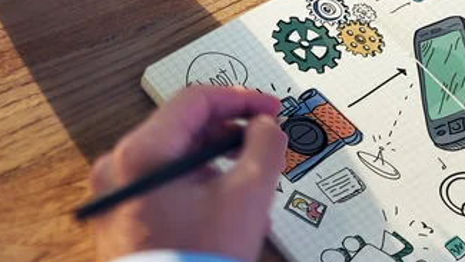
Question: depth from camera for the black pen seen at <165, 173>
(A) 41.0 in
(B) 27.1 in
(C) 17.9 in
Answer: (B)

